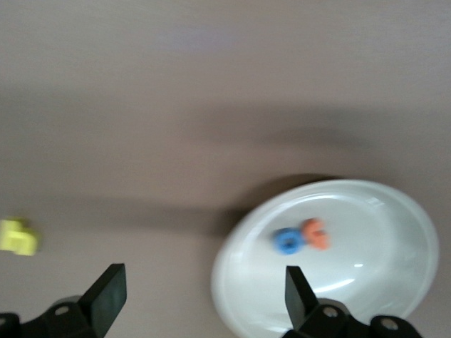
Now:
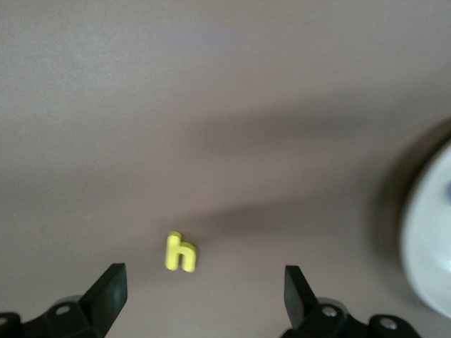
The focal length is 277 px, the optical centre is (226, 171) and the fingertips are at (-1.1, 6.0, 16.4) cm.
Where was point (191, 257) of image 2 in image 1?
[30, 243]
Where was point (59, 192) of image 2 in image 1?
out of view
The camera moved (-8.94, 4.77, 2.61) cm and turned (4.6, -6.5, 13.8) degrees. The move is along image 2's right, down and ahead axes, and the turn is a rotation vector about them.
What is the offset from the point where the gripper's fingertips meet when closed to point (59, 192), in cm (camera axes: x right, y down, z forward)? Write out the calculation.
Same point in image 1: out of view, so can't triangulate
Estimated depth ≈ 22.3 cm
Right of the camera ≈ -13.6 cm
Down from the camera ≈ 1.7 cm
Offset = (right, down, depth) - fingertips = (-13.6, 1.7, 22.3) - (-1.1, 6.0, 16.4) = (-12.5, -4.3, 5.9) cm
Between the fingers? no
